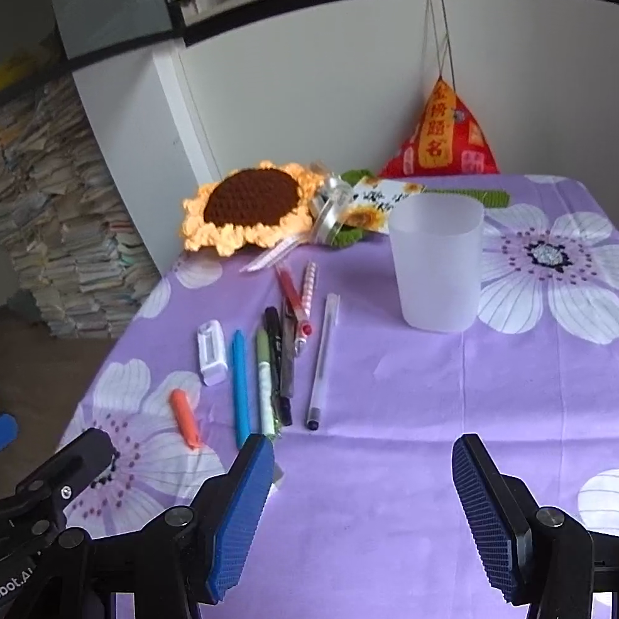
(1) Suppose the crocheted sunflower is dragged straight away from the frosted plastic cup. Which way does it move in the camera's view, right or left?
Options: right | left
Solution: left
(2) Moving the crocheted sunflower and the frosted plastic cup only sideways so that one eclipses the other as seen from the camera, which gets eclipsed, the crocheted sunflower or the frosted plastic cup?
Options: the frosted plastic cup | the crocheted sunflower
Solution: the crocheted sunflower
(3) If I exchange the positions of the crocheted sunflower and the frosted plastic cup, which way does the crocheted sunflower travel in this photo, right or left?
Options: right | left
Solution: right
(4) A rope from the camera is just long enough to reach the frosted plastic cup. Would it reach the crocheted sunflower too?
Options: yes | no
Solution: no
